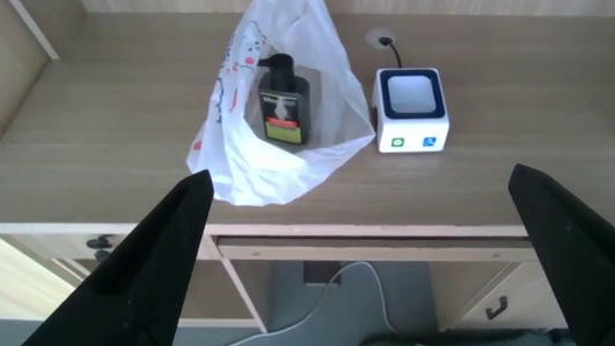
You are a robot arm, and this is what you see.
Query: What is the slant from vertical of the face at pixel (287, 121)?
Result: 1°
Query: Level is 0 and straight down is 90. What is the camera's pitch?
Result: 53°
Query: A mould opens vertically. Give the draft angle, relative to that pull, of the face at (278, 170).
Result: 8°
